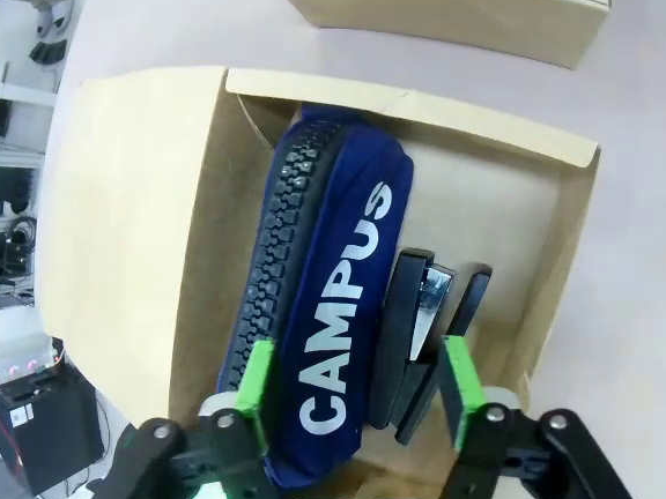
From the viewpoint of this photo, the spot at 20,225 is 148.1 centimeters away.
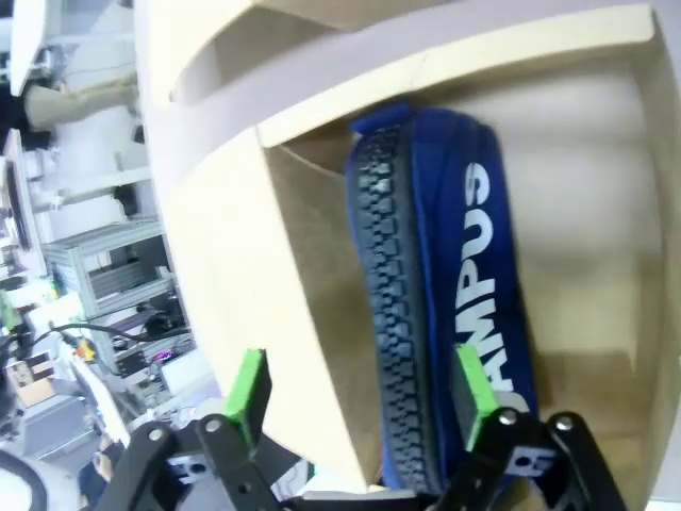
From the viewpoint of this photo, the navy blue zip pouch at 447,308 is 15.8 centimeters away.
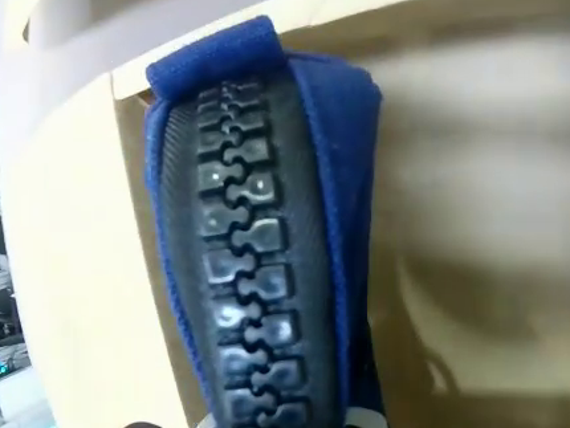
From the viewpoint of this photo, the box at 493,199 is 18.7 centimeters away.
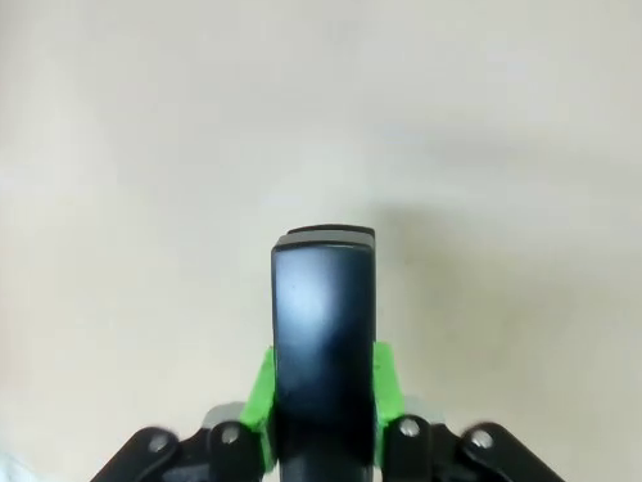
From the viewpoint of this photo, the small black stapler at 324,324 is 12.2 centimeters away.
